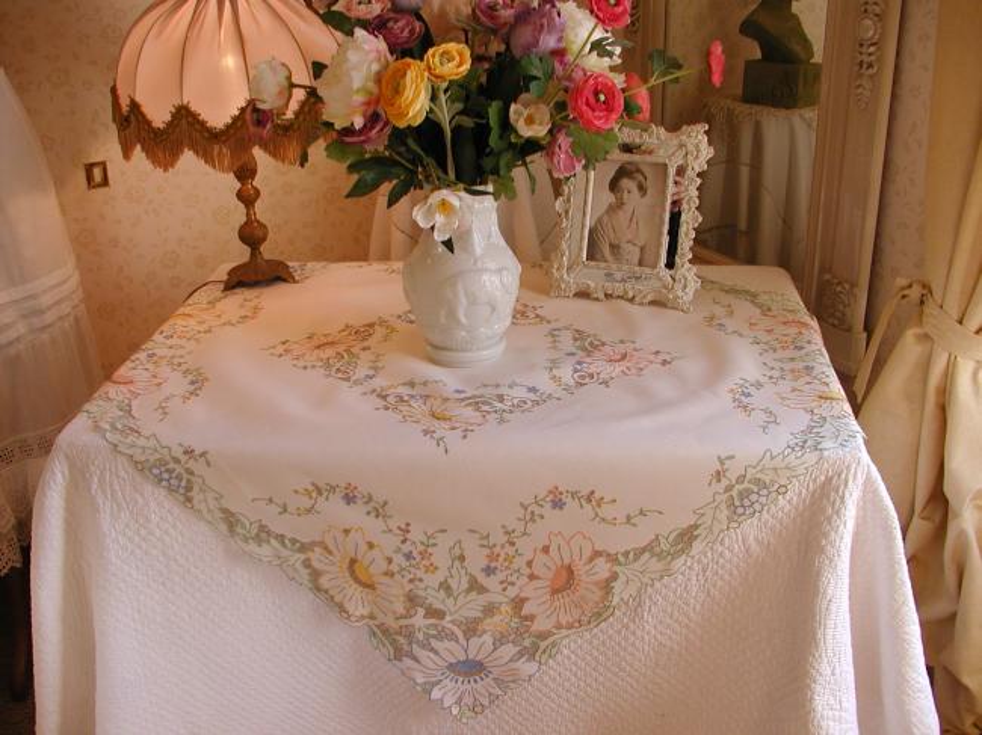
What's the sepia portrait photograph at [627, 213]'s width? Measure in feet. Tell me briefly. That'd be about 0.3ft.
